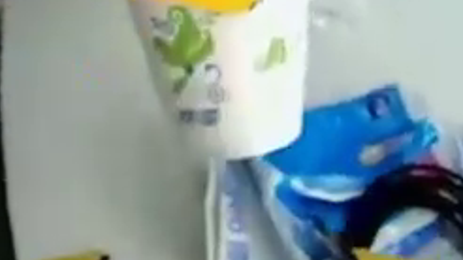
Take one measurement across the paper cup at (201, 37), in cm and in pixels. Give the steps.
Actual size ~ 5.6 cm
Edges: (140, 37), (305, 37)
Size in pixels = 305 - 140 = 165 px
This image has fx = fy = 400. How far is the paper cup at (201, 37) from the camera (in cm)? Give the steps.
Distance from the camera = focal length * actual size / size in pixels = 400 * 5.6 / 165 = 13.6 cm
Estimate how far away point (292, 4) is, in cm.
12.9
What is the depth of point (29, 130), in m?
0.268
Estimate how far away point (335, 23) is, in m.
0.358
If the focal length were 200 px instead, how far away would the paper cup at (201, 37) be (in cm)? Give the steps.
Distance from the camera = focal length * actual size / size in pixels = 200 * 5.6 / 165 = 6.8 cm
